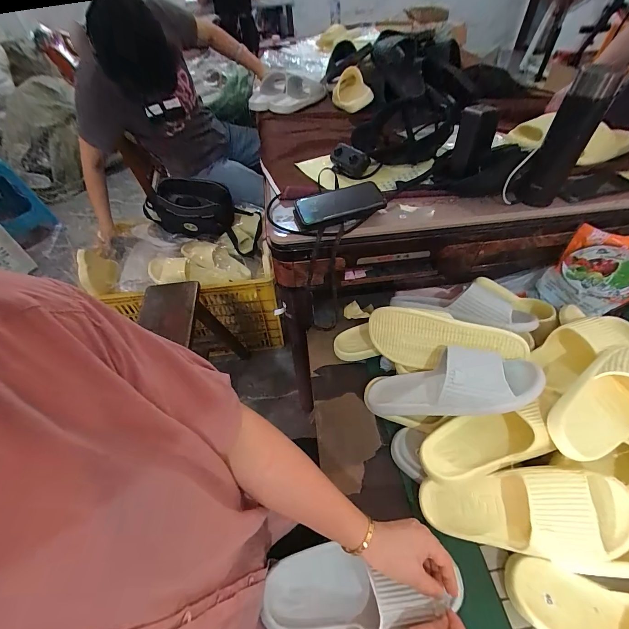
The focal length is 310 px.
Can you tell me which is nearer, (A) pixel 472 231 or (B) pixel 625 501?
(B) pixel 625 501

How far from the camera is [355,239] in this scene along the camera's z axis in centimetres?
57.4

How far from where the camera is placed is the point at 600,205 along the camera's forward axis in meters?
0.61

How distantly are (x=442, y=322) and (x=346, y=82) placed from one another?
3.486 ft

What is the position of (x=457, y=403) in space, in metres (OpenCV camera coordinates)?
(0.211, 0.131, 0.455)

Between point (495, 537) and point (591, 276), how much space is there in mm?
546

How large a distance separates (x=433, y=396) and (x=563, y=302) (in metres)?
0.43

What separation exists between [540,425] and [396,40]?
1254 mm

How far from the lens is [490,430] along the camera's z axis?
464 mm

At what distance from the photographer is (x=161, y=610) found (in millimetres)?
223

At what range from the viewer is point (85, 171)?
3.803 feet

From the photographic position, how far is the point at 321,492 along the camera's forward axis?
383 millimetres

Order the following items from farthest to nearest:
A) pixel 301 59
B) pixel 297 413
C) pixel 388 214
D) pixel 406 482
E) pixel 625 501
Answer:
pixel 301 59 → pixel 297 413 → pixel 388 214 → pixel 406 482 → pixel 625 501

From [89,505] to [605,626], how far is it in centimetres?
60.4

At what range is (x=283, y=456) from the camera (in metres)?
0.39

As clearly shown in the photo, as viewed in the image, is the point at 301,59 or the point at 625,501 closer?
the point at 625,501

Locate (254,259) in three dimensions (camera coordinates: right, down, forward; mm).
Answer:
(-225, -207, 1175)

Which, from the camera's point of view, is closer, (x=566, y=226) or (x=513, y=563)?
(x=513, y=563)

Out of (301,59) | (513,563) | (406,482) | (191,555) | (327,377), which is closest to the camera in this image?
(191,555)

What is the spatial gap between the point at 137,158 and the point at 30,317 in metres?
1.33

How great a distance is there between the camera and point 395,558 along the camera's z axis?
382mm

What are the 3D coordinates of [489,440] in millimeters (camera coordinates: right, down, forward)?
(259, 187, 458)

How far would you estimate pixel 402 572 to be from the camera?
14.83 inches
